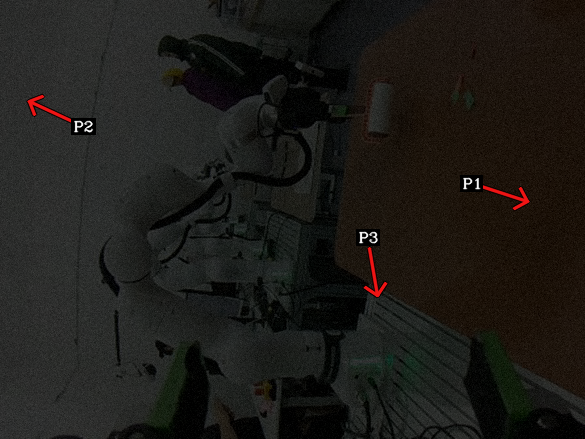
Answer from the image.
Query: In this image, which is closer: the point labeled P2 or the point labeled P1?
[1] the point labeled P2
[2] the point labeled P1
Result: 2
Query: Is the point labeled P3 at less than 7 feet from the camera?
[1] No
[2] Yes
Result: 2
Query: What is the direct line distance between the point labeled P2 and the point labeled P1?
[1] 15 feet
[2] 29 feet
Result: 1
